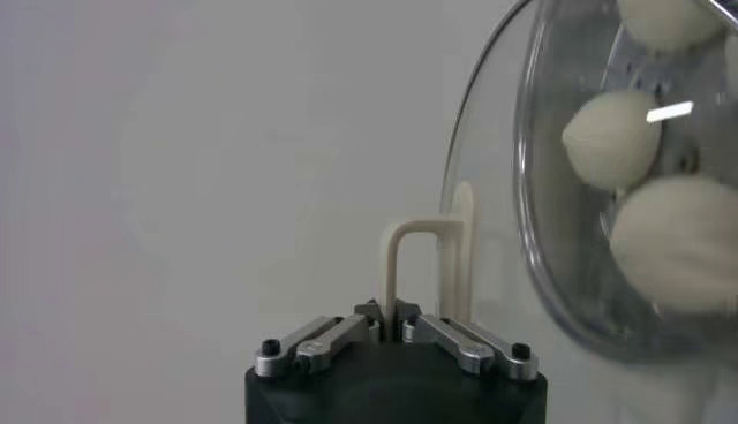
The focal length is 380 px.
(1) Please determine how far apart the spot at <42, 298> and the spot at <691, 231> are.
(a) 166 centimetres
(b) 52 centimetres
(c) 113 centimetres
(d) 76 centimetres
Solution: (d) 76 centimetres
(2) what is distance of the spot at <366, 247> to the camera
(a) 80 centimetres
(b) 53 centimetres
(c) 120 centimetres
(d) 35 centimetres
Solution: (b) 53 centimetres
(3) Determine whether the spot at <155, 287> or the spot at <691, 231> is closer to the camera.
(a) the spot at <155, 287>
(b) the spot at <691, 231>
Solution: (b) the spot at <691, 231>
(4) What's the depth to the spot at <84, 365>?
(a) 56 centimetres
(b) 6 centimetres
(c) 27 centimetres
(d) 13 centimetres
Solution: (a) 56 centimetres
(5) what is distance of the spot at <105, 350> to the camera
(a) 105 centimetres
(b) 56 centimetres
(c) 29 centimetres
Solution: (b) 56 centimetres
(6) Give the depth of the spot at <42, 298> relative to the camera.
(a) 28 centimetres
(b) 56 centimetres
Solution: (b) 56 centimetres
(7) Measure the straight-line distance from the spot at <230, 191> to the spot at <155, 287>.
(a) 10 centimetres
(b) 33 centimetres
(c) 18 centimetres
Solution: (c) 18 centimetres
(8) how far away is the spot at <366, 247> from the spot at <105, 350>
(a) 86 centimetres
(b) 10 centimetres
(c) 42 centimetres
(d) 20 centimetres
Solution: (c) 42 centimetres
